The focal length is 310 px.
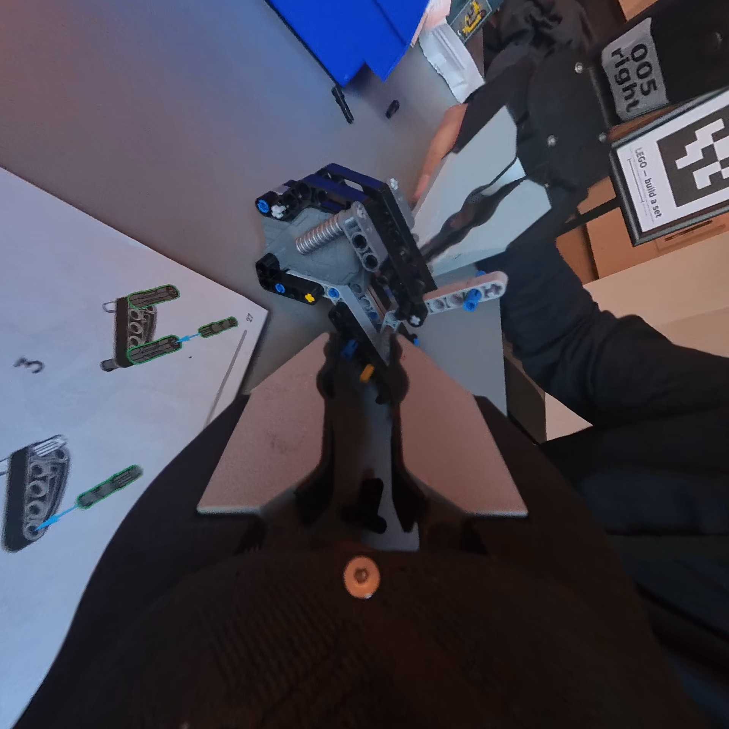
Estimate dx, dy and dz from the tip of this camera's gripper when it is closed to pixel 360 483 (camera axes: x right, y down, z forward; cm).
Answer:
(-0.2, 7.5, 0.2)

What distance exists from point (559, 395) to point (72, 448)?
474 mm

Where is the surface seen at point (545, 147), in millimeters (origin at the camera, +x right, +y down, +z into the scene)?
(106, -127, 179)

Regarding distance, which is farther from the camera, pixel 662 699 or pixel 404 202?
pixel 404 202

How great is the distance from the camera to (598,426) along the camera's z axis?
0.37 m

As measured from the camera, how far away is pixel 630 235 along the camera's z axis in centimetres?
72.9

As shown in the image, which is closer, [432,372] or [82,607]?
[82,607]

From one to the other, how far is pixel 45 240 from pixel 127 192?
3.5cm

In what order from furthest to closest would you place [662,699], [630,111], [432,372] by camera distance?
1. [630,111]
2. [432,372]
3. [662,699]

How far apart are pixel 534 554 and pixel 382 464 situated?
0.11m

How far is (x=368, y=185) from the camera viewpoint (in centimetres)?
11.9

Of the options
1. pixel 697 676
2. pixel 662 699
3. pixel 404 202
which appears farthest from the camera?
pixel 697 676

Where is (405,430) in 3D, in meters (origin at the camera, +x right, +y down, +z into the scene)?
(0.011, 0.018, 0.082)

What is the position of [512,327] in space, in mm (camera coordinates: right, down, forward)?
(196, -49, 404)

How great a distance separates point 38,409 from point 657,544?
0.37 meters

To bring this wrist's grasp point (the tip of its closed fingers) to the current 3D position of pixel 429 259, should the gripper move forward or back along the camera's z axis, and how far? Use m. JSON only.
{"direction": "forward", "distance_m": 0.019}

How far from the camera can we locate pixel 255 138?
0.552ft

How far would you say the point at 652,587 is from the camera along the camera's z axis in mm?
236

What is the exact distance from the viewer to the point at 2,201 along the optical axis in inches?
3.68

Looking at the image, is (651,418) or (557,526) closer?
(557,526)

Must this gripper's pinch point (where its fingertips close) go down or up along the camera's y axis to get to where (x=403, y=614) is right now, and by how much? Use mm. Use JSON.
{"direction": "down", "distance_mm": 52}

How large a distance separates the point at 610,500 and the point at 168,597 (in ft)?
1.15

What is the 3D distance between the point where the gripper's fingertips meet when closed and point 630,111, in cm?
20.3

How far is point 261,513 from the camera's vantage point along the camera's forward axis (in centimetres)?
6.3

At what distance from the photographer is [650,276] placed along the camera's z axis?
7.633 ft

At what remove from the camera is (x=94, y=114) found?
118 mm

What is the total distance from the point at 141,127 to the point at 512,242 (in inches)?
7.61
